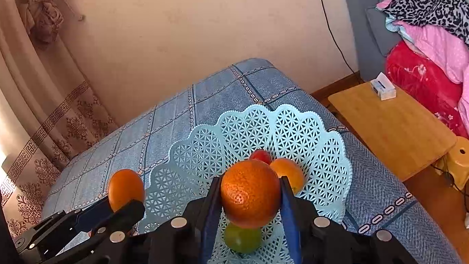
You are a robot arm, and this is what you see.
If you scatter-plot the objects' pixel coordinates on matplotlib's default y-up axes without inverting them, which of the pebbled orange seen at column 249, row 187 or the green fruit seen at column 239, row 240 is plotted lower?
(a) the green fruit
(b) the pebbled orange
(b) the pebbled orange
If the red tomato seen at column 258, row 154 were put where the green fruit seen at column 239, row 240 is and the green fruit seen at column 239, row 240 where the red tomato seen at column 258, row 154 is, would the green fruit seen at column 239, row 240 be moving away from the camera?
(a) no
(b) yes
(b) yes
